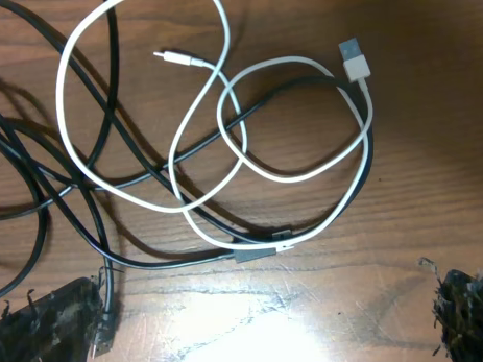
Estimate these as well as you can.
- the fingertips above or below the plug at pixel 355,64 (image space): below
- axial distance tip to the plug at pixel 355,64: 6.1 inches
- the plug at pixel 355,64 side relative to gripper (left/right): right
